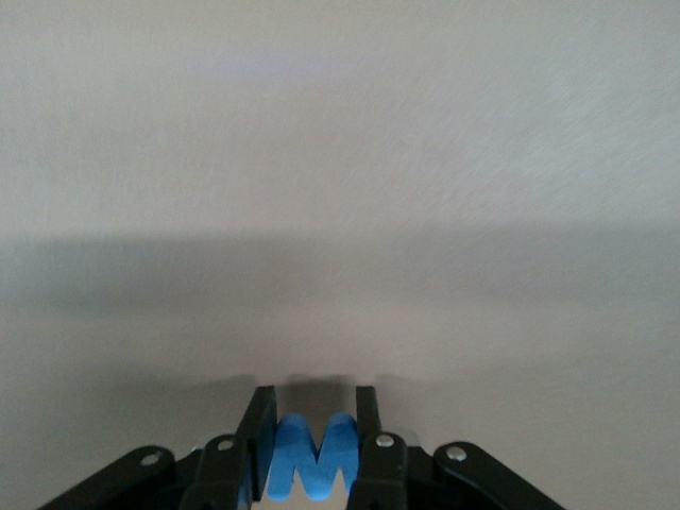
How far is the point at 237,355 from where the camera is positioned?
173 millimetres

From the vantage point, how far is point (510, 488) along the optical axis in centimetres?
9.4

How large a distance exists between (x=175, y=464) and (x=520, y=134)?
163 millimetres

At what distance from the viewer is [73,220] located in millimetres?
168

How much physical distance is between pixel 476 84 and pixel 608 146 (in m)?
0.057

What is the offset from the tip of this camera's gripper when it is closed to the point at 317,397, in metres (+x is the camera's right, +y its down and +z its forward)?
(0.000, 0.000, 0.010)

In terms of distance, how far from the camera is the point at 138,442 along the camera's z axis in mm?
178

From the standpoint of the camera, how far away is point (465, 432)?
6.90 inches

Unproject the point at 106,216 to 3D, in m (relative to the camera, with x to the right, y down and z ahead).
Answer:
(-0.096, -0.017, 0.167)

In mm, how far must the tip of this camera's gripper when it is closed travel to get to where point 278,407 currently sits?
20

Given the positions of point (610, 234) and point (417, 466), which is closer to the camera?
point (417, 466)

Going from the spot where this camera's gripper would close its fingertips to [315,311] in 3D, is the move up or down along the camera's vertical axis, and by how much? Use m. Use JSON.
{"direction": "up", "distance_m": 0.037}

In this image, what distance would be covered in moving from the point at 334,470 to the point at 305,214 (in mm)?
98

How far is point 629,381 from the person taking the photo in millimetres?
171

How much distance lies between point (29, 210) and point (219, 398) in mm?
111

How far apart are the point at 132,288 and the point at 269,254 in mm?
59

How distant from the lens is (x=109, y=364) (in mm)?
175

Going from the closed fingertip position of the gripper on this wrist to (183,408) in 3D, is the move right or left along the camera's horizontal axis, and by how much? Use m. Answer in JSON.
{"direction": "left", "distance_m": 0.058}

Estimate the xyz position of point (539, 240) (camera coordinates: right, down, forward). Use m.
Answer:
(0.079, -0.006, 0.165)

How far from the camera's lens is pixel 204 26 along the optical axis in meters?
0.158

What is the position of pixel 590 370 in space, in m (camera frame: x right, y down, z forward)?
(0.104, 0.048, 0.171)

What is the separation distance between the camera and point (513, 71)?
158 millimetres

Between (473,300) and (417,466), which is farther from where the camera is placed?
(473,300)

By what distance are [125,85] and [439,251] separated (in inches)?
5.54
